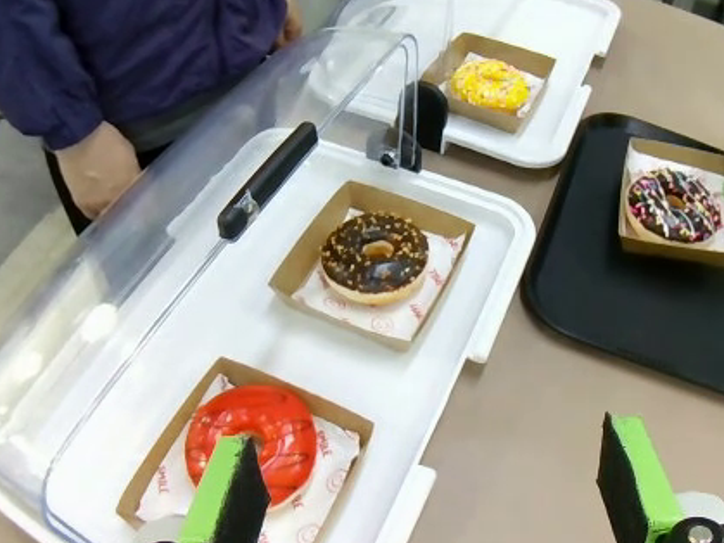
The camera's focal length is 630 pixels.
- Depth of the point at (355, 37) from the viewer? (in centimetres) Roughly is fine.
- Approximately 47 centimetres
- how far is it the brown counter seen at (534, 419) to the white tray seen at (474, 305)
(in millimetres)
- Approximately 114 millimetres
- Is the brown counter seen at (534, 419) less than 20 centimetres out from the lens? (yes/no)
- No
